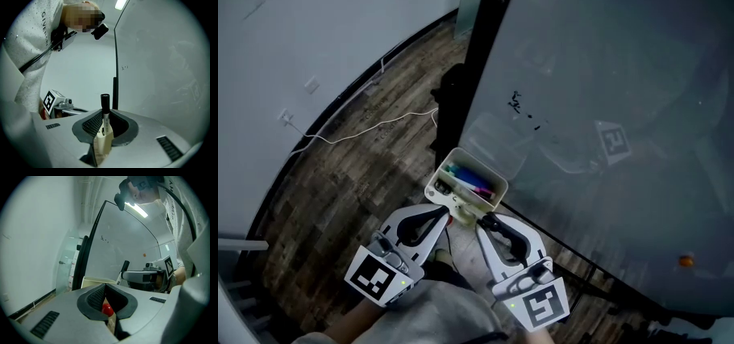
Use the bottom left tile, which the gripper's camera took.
range to the surface at (106, 259) - 237 mm
camera range to the surface at (78, 243) - 2289 mm
the surface at (114, 285) depth value - 92 mm
distance camera to the surface at (107, 271) - 227 mm
measured depth of the surface at (118, 270) - 250 mm
the surface at (84, 225) z-depth - 2386 mm
the surface at (144, 251) distance from viewpoint - 391 mm
the surface at (107, 271) ↔ the surface at (78, 243) distance - 2618 mm
